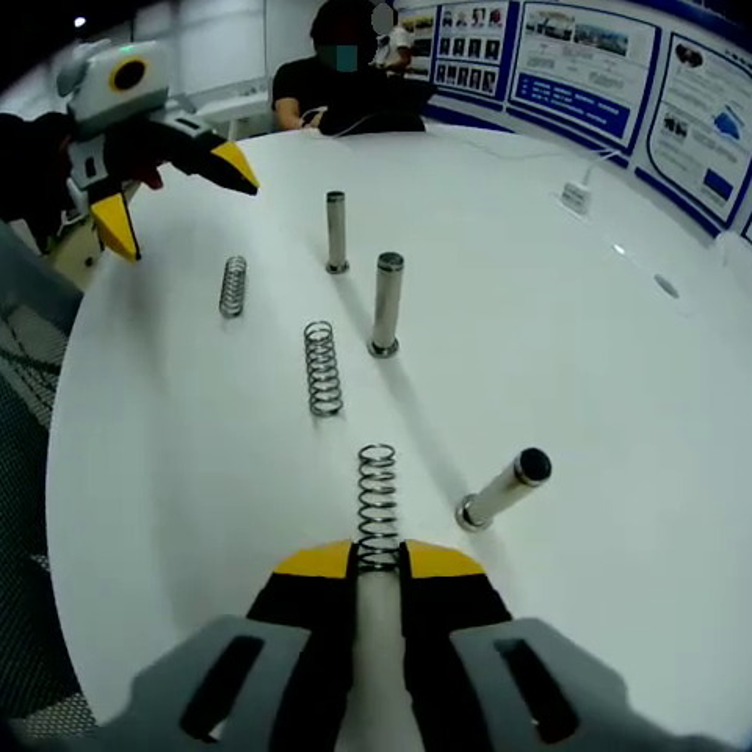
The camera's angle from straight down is 37°.
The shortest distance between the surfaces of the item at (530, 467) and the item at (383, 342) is 8.2 cm.
